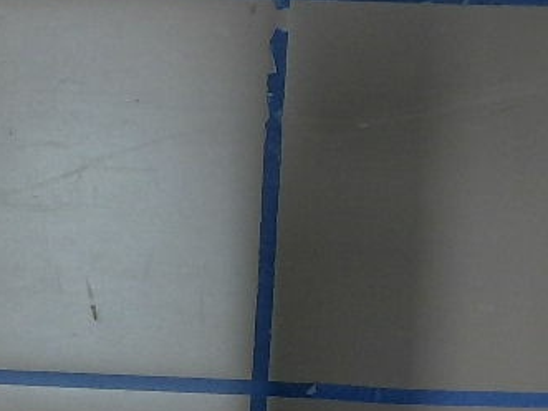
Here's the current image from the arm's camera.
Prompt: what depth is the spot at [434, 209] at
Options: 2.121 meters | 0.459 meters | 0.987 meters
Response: 0.459 meters

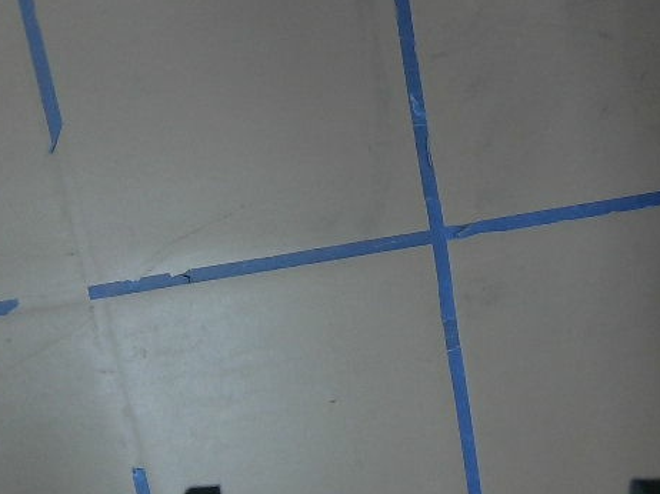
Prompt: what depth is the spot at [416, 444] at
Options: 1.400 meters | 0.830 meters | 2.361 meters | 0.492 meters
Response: 0.492 meters

